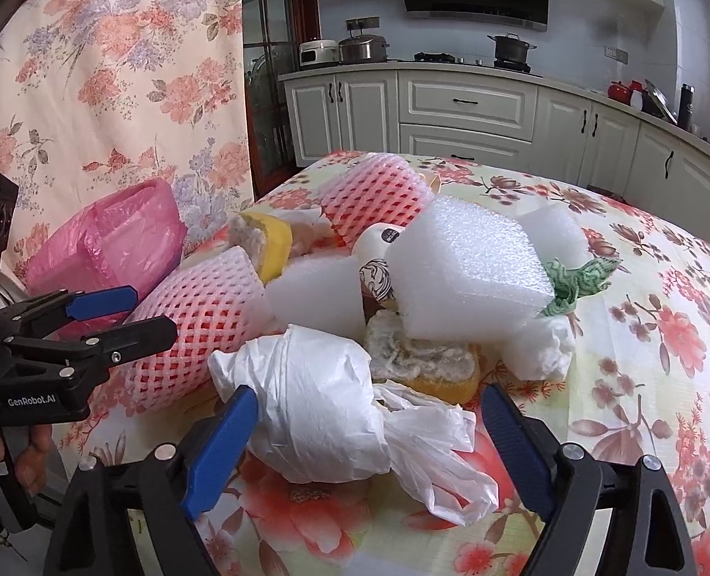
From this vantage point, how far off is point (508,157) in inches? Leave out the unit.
55.3
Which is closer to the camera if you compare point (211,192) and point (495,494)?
point (495,494)
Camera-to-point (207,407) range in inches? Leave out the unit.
7.1
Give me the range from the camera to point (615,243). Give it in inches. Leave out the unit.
10.7
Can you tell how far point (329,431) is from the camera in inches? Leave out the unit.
4.3
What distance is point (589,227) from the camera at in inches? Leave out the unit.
11.7
